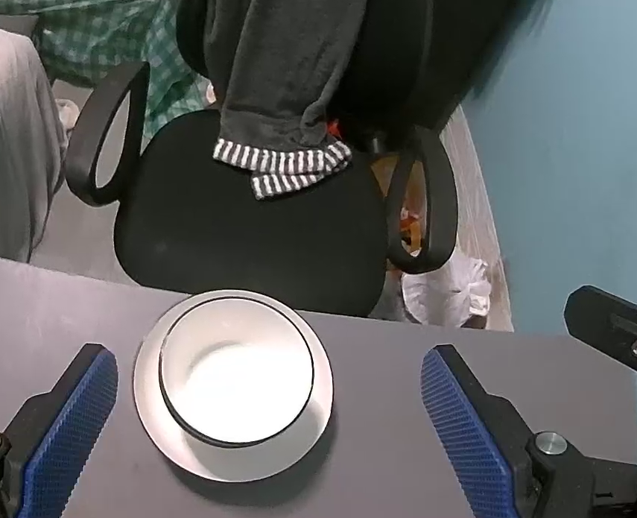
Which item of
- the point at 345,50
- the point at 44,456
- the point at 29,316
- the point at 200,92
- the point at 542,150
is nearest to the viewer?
the point at 44,456

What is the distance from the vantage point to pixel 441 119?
1.206 metres

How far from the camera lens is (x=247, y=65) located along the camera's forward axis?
0.742 metres

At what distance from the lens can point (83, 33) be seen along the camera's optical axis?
116.7 centimetres

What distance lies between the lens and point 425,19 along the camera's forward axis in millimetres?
660

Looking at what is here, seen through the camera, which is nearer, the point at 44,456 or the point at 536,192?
the point at 44,456

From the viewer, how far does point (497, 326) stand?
920 mm

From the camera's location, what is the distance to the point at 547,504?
7.0 cm

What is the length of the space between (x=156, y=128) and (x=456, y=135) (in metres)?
0.866

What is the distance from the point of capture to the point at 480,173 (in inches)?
41.21

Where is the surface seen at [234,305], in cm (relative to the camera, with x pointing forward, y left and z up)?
(32.7, 6.0, -3.4)

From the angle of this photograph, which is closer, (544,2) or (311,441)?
(311,441)

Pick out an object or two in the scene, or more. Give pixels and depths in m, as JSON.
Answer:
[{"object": "grey garment", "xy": [285, 20], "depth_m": 0.686}]

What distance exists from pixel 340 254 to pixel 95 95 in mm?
469

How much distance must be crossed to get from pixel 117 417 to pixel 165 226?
393mm

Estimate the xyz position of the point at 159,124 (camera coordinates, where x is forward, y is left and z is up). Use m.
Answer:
(1.289, 0.478, 0.405)

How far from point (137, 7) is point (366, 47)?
2.773 ft

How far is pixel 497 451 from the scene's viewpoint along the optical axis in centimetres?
8.5
